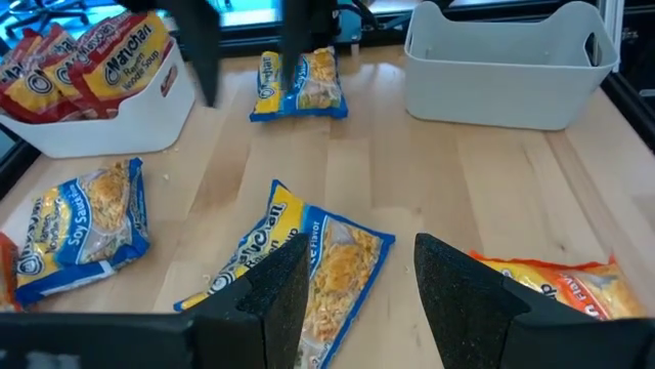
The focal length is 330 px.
Relative to the jaws and in their own frame, the blue-and-yellow Maruchan packet at (314, 97) is 31 millimeters left, 21 millimeters up and 316 millimeters forward.
In camera coordinates, the blue-and-yellow plastic ramen packet at (87, 230) has a depth of 311 millimeters.
To bring the tool in line with the blue-and-yellow plastic ramen packet at (87, 230), nudge it left.
